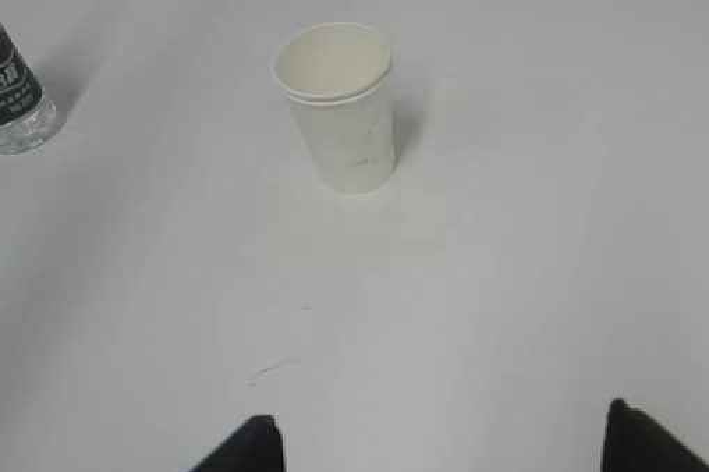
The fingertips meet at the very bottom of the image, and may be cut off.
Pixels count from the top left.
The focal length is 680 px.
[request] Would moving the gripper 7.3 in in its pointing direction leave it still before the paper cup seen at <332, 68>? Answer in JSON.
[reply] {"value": true}
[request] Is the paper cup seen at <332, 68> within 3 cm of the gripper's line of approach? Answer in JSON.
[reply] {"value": false}
